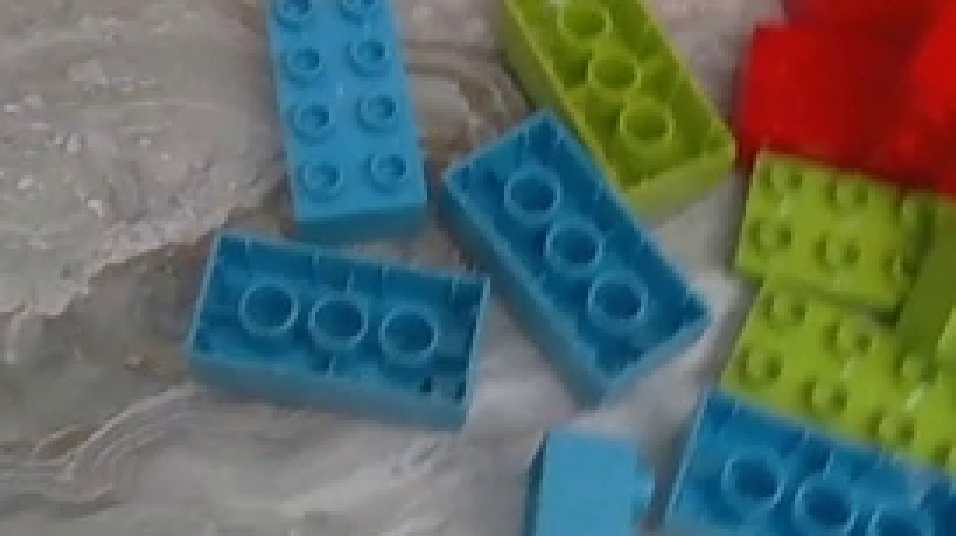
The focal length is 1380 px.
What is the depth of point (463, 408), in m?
0.299
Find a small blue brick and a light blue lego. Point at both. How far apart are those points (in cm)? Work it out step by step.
Small blue brick: pixel (337, 54), depth: about 33.9 cm
Light blue lego: pixel (299, 324), depth: about 31.6 cm
Difference across the image: about 6.6 cm
Depth difference = 33.9 - 31.6 = 2.3 cm
Distance = sqrt(difference across the image^2 + depth difference^2) = sqrt(6.6^2 + 2.3^2) = 7.0 cm
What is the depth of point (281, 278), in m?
0.322
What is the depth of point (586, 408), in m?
0.318
